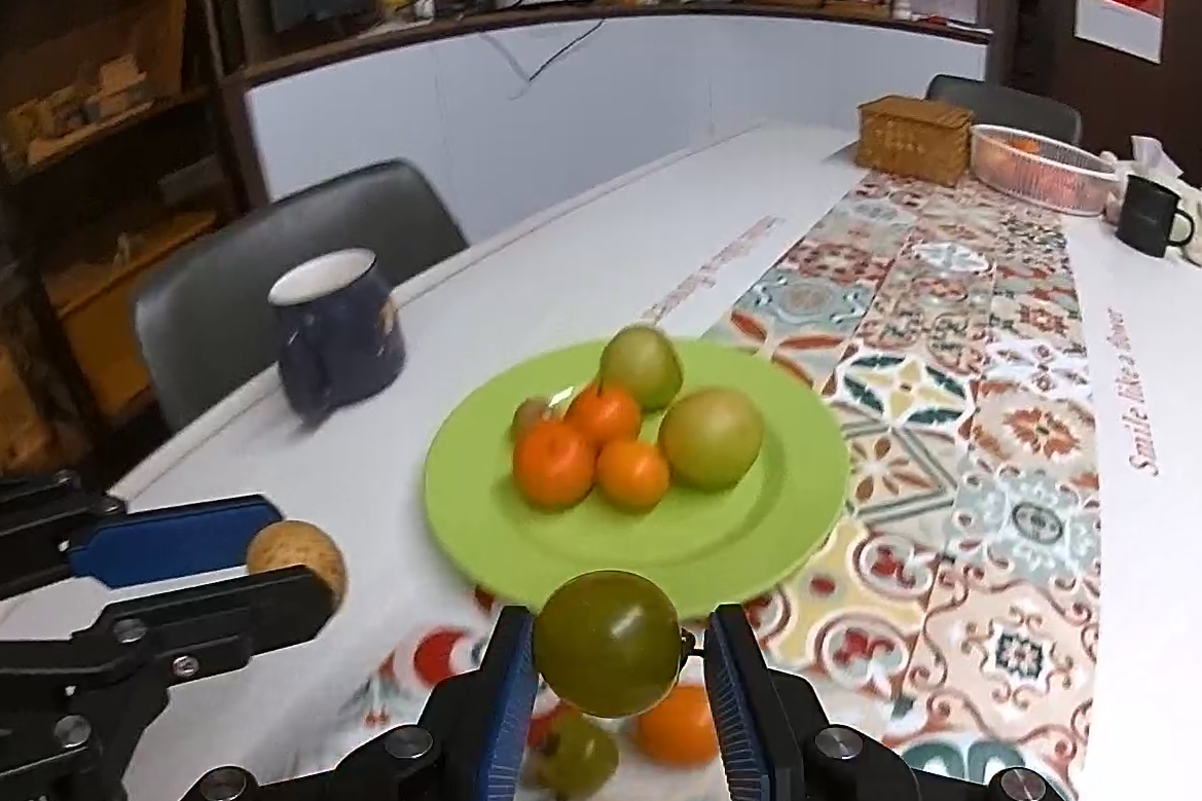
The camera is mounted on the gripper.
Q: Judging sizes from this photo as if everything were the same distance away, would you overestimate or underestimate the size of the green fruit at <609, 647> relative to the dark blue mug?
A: overestimate
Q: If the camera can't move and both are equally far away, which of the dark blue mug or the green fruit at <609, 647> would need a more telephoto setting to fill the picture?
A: the green fruit
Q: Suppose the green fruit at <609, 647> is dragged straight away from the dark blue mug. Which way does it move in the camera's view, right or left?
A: right
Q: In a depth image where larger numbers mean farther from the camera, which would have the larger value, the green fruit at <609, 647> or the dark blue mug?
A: the dark blue mug
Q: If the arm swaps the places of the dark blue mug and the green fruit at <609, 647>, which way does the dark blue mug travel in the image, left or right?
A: right
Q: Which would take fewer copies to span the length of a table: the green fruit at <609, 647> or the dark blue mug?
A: the dark blue mug
